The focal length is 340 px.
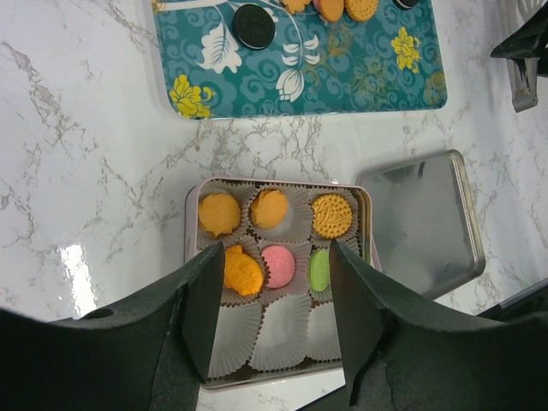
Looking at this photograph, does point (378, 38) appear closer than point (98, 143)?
No

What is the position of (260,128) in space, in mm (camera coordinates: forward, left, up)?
(368, 20, 86)

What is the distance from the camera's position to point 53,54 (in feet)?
0.96

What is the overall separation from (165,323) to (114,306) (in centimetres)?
1.6

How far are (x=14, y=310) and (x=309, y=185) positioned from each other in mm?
274

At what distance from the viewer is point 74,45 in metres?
0.30

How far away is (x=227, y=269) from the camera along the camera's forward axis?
0.31 m

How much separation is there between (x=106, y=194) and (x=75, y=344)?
0.29m

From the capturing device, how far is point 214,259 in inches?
4.91

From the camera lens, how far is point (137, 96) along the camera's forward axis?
0.32 metres

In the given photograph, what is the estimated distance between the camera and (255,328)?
1.023 ft

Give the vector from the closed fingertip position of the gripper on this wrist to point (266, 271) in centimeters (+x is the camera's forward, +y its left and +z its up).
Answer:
(17.2, 1.0, -4.4)

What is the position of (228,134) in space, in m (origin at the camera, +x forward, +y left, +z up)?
(0.352, 0.053, 0.076)

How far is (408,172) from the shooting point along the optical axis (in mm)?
447

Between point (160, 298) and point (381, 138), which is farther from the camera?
point (381, 138)

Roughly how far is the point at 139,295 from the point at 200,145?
0.889 feet

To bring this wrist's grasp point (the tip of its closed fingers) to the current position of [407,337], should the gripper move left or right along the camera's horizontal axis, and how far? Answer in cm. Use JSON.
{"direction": "right", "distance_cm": 2.5}

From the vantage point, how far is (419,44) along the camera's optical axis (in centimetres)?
46.6

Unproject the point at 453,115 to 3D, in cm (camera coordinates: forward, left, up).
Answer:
(49.1, -25.8, 13.5)

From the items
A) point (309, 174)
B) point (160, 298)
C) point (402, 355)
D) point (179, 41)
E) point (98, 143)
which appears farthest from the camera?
point (309, 174)

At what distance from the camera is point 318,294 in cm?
35.2

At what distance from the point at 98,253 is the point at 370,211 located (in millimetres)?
264

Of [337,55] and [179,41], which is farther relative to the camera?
[337,55]

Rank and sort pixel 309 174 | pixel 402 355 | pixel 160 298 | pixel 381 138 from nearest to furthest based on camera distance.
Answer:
pixel 402 355 → pixel 160 298 → pixel 309 174 → pixel 381 138

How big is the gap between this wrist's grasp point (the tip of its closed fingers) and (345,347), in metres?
0.05

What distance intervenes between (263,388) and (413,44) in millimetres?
475

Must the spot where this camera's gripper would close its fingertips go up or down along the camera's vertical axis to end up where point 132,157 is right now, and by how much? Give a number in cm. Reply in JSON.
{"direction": "up", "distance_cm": 6.5}
